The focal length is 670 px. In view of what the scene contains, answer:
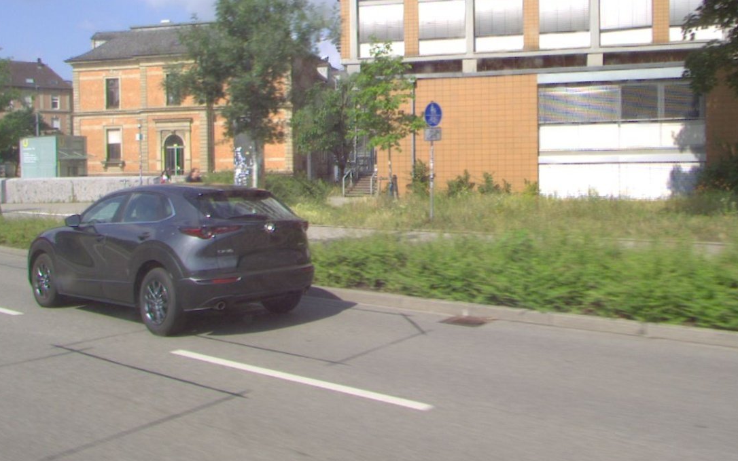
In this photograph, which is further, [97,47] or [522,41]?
[97,47]

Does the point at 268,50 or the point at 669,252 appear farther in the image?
the point at 268,50

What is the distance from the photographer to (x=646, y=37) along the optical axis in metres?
34.6

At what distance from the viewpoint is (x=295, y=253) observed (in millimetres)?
7291

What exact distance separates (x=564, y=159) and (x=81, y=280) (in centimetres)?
2012

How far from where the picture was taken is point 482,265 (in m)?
8.36

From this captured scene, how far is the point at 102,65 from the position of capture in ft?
187

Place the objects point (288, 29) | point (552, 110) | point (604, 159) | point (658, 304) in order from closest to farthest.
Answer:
point (658, 304), point (288, 29), point (604, 159), point (552, 110)

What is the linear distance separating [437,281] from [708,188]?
16.4 metres

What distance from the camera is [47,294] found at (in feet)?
28.4

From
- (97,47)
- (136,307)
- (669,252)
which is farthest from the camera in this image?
(97,47)

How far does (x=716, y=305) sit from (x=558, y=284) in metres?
1.67

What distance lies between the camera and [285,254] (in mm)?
7104

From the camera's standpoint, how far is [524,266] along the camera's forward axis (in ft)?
25.5

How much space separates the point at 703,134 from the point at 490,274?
1857 centimetres

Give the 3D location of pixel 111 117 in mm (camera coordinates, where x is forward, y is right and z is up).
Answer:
(57137, -21728, 9315)

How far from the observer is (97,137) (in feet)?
189

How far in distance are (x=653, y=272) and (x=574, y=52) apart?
31.0m

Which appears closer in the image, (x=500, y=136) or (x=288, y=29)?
(x=288, y=29)

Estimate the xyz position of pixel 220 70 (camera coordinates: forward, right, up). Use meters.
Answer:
(10.88, -2.42, 2.52)

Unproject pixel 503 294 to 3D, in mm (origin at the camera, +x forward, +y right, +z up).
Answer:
(7819, 1581, -715)

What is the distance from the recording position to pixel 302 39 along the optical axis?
10.4 meters

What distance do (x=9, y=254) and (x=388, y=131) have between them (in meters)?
11.1
